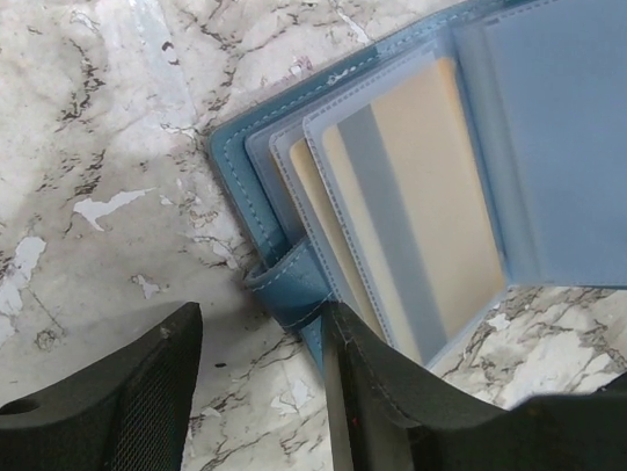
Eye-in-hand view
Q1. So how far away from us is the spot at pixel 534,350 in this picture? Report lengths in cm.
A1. 22.9 centimetres

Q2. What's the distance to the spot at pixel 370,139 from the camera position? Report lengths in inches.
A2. 5.4 inches

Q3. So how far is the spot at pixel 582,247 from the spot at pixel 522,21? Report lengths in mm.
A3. 74 millimetres

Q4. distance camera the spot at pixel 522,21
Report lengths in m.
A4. 0.142 metres

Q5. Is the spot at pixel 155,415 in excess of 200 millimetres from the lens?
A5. No

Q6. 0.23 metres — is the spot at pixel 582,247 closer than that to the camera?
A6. Yes

